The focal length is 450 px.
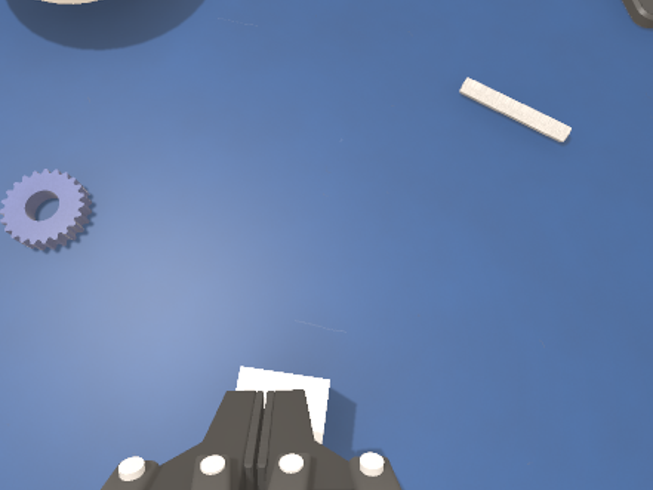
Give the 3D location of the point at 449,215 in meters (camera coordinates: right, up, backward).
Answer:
(0.058, 0.014, -0.216)

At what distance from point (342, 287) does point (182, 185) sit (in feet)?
0.299

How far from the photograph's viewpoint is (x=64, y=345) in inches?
7.37

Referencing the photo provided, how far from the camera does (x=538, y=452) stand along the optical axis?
18.1cm

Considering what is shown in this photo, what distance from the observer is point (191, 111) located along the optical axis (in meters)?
0.231

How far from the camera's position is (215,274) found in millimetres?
201

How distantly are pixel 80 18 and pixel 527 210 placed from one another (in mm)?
257

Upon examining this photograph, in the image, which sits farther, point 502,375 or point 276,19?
point 276,19

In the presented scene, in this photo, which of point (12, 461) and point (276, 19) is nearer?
point (12, 461)

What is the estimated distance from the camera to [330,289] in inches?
7.91

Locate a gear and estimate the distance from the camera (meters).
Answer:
(33, 197), 0.204 meters

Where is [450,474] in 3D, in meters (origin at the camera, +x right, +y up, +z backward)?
(0.049, -0.091, -0.177)

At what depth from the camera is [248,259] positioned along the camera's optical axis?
204 millimetres

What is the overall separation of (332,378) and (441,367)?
0.153 ft

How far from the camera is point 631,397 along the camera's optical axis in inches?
7.49

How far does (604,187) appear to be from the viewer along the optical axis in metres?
0.225

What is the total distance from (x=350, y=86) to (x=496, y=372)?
15.7 centimetres
